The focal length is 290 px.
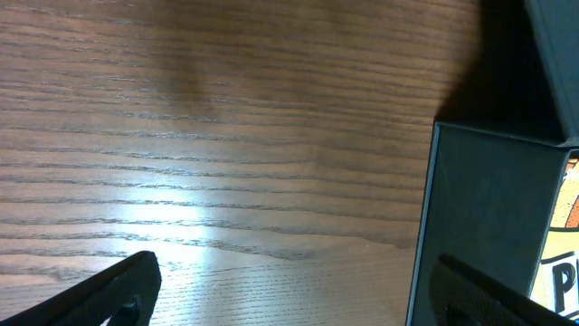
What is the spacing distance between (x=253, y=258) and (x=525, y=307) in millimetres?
158

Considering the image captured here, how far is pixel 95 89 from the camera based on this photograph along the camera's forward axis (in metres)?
0.147

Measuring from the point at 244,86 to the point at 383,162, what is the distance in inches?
4.07

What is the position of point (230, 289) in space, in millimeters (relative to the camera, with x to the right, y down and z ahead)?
(-42, 85, 198)

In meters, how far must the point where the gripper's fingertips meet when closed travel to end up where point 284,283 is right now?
0.123

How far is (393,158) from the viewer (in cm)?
19.9

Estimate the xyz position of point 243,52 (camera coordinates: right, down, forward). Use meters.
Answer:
(-0.026, -0.060, 0.159)

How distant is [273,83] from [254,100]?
0.014 m

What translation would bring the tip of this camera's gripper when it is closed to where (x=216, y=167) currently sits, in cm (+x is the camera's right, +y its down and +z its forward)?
(-4.3, -3.1, 7.8)

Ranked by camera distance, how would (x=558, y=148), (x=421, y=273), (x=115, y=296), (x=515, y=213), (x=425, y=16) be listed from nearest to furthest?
(x=115, y=296), (x=558, y=148), (x=515, y=213), (x=425, y=16), (x=421, y=273)

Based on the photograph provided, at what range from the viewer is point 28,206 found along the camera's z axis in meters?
0.155

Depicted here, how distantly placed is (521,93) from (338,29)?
0.147m

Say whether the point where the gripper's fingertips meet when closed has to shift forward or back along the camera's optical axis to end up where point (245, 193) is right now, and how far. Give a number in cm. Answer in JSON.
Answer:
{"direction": "forward", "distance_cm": 8.6}

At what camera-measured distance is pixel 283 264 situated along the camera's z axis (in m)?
0.203

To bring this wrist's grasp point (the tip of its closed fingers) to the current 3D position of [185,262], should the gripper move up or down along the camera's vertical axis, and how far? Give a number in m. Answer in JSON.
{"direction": "down", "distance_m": 0.029}

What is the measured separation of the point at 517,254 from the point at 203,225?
0.571 ft

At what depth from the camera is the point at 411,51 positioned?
7.13 inches

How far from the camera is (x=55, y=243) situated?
16.4 centimetres

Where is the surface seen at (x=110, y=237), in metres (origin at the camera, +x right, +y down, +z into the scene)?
(-0.106, 0.043, 0.170)

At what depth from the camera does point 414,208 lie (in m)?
0.215

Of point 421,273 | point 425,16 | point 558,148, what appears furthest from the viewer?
point 421,273

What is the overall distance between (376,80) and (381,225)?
0.102 metres

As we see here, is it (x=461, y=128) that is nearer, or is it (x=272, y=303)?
(x=461, y=128)

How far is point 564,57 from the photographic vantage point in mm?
128

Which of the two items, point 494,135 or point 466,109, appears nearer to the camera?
point 494,135

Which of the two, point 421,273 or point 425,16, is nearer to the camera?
point 425,16

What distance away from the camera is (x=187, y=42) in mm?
151
